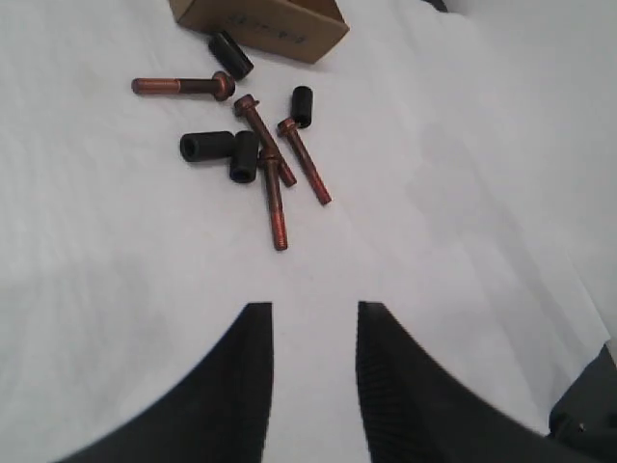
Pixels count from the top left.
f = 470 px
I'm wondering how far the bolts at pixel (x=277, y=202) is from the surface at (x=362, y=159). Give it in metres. It comes to 0.147 metres.
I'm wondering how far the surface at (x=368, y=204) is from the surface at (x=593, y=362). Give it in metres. It comes to 0.439 metres.
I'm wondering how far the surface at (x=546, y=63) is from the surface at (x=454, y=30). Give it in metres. It comes to 0.154 metres.
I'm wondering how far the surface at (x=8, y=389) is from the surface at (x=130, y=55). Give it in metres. It comes to 0.207 metres.
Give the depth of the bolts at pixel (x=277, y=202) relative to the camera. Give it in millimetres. About 332 millimetres from the camera.
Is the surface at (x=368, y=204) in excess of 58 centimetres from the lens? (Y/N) N
